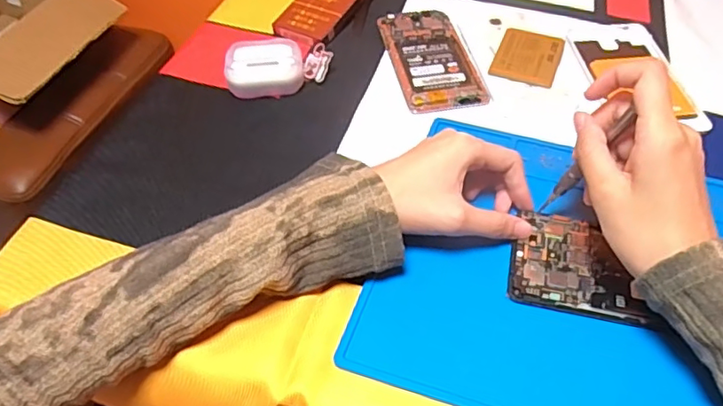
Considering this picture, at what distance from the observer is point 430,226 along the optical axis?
35.1 cm

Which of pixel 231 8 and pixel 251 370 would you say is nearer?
pixel 251 370

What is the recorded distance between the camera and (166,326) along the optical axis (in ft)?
1.039

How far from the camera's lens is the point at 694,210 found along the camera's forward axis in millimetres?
296

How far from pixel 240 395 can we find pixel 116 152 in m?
0.236

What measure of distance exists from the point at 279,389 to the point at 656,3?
53.2 centimetres

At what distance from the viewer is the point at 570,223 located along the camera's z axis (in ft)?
1.251

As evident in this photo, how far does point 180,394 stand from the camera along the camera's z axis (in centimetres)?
33.8

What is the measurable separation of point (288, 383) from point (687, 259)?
0.741 feet

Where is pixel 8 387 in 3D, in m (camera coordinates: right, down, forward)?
(-0.176, 0.092, 0.286)

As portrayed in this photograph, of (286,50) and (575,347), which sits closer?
(575,347)

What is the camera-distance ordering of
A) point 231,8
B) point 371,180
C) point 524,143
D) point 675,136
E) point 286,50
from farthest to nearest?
1. point 231,8
2. point 286,50
3. point 524,143
4. point 371,180
5. point 675,136

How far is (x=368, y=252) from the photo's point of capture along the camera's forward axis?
0.345m

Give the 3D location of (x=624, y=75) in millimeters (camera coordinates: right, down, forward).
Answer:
(148, -71, 315)

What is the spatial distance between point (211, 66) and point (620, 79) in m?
0.342

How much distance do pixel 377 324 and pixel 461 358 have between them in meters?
0.057

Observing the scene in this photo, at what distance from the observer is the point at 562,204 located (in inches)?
15.52

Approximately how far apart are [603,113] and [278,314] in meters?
0.235

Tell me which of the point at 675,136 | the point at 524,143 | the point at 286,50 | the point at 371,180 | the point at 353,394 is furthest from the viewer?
the point at 286,50

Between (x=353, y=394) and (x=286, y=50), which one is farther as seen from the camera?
(x=286, y=50)

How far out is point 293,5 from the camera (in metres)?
0.556

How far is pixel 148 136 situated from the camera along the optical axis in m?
0.474

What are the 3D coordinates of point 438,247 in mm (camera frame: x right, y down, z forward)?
(52, 30, 377)
